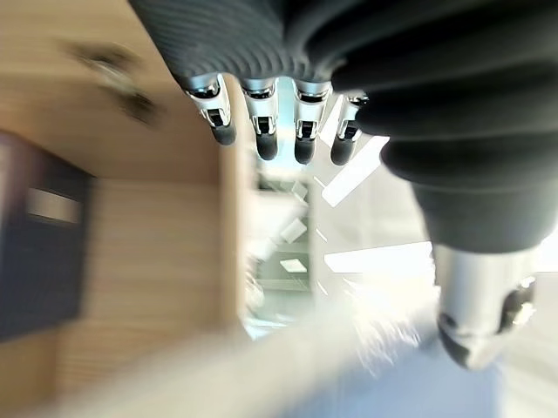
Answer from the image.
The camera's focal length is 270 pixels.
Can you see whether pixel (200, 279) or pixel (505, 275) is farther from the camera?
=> pixel (200, 279)
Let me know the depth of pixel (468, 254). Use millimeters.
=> roughly 78 mm
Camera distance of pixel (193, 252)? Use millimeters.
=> roughly 591 mm
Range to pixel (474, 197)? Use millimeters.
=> roughly 65 mm
